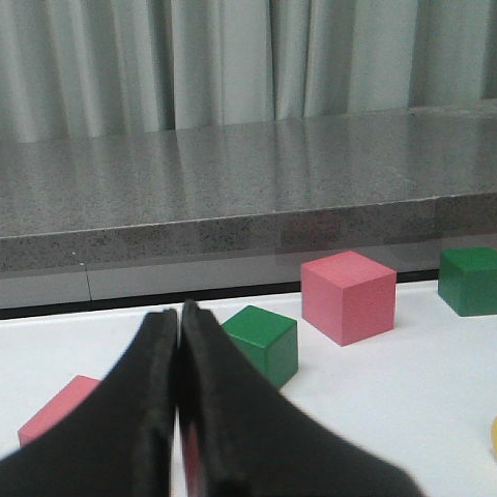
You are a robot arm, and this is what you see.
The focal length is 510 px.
Is the pink cube near (348, 289) in the direction the gripper goes when it moves left in the camera image? -> no
If the green cube near (263, 333) were slid straight toward the pink cube near (348, 289), would it move left or right across the image? -> right
